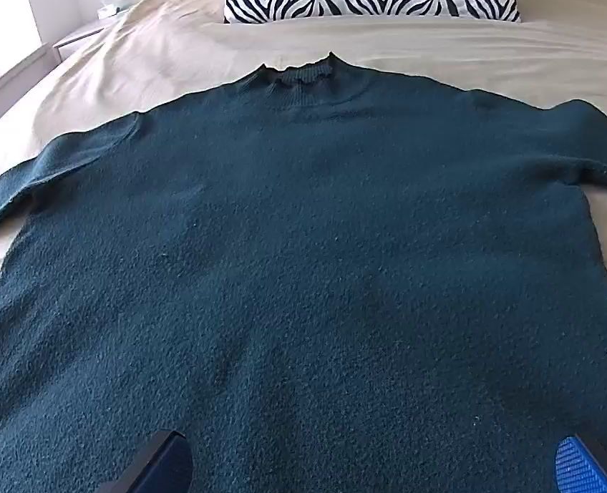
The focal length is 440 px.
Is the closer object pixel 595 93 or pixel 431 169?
pixel 431 169

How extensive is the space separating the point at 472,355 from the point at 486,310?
27 mm

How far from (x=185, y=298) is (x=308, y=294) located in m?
0.063

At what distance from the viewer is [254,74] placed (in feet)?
1.485

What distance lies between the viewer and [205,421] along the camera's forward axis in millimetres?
175

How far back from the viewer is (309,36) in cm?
58.6

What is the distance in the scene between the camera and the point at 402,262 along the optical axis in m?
0.224

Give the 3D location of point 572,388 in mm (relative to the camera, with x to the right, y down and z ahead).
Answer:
(114, 59, 157)

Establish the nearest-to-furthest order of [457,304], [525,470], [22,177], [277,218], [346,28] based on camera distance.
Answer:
[525,470], [457,304], [277,218], [22,177], [346,28]

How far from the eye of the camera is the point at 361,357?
0.614 ft

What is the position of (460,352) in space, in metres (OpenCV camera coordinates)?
(0.068, 0.046, 0.181)

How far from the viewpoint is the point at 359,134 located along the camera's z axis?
33.1 centimetres

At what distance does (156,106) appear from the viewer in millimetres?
433

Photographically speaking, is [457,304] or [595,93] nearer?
[457,304]

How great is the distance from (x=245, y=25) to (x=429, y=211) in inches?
23.73

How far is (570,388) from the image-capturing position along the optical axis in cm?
15.7

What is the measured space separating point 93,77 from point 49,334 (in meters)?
0.552

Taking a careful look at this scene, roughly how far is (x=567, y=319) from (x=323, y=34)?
0.539 metres

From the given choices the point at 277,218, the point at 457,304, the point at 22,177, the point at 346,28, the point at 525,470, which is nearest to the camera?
the point at 525,470

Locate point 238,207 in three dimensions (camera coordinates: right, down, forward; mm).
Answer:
(-41, -25, 274)

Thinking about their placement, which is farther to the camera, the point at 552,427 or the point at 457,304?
the point at 457,304

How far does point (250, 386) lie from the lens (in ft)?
0.603

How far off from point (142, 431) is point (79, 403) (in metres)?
0.041
